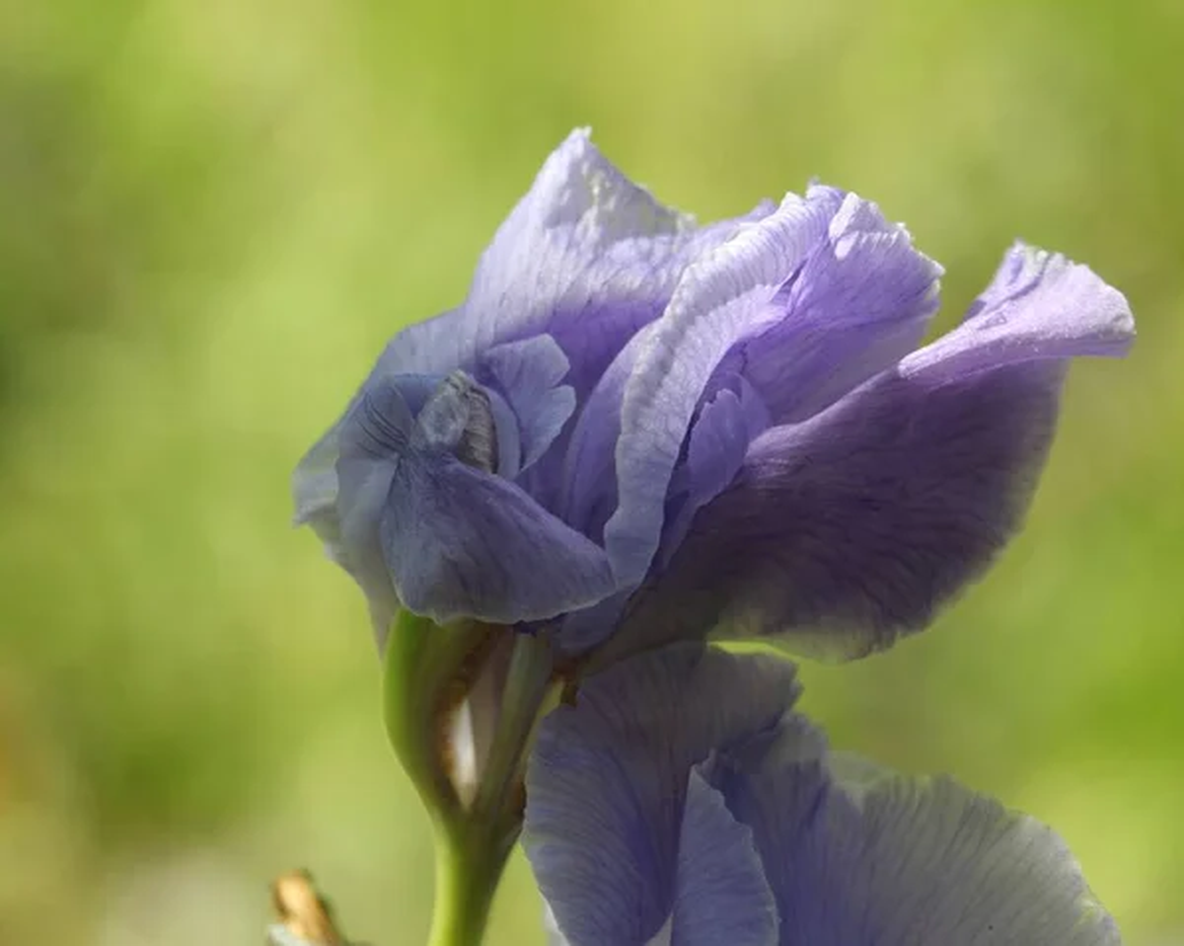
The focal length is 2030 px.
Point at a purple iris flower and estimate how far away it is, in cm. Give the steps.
Position in the image: (697, 427)
Edge pixels: (295, 480), (1123, 350)
Apparent size = sqrt((1123 - 295)^2 + (480 - 350)^2) = 838 px
Real size ≈ 8.4 cm
Distance from the camera = focal length * real size / apparent size = 2030 * 8.4 / 838 = 20.3 cm
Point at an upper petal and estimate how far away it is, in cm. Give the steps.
Position in the image: (892, 480)
Edge pixels: (636, 642), (1117, 295)
Apparent size = sqrt((1117 - 636)^2 + (642 - 295)^2) = 593 px
Real size ≈ 6.1 cm
Distance from the camera = focal length * real size / apparent size = 2030 * 6.1 / 593 = 20.9 cm
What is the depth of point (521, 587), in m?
0.186
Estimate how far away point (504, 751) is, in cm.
21.4
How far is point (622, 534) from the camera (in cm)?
18.5
